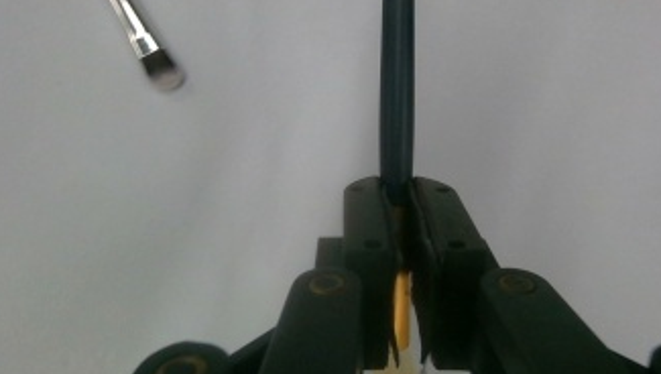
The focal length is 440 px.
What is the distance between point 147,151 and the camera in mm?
166

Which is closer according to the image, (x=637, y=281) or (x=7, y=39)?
(x=7, y=39)

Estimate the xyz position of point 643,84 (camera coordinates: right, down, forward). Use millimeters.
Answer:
(141, -46, 189)

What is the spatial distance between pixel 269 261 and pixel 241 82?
0.069 meters

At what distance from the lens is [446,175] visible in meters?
0.178

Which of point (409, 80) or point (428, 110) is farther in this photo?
point (428, 110)

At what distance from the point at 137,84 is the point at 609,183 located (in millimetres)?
198

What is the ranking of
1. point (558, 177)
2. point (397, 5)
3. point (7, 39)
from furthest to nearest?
point (558, 177) → point (7, 39) → point (397, 5)

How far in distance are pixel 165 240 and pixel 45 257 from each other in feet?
0.135

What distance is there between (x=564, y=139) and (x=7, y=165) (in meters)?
0.216

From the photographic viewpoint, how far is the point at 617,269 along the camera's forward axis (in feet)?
0.608

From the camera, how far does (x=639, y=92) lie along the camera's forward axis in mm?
189

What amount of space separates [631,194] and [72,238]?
0.227m

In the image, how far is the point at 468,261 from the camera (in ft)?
0.238

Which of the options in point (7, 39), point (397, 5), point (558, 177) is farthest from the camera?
point (558, 177)

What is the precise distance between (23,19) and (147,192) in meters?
0.075

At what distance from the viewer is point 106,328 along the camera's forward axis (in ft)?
0.534

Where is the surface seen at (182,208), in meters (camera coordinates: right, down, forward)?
(-0.055, 0.008, 0.167)

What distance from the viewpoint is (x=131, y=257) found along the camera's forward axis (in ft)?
0.539

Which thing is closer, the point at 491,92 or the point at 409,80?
the point at 409,80

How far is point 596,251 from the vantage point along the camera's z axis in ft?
0.605

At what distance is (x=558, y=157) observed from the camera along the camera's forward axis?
18.4 cm

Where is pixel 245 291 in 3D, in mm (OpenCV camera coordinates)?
(-32, 39, 168)
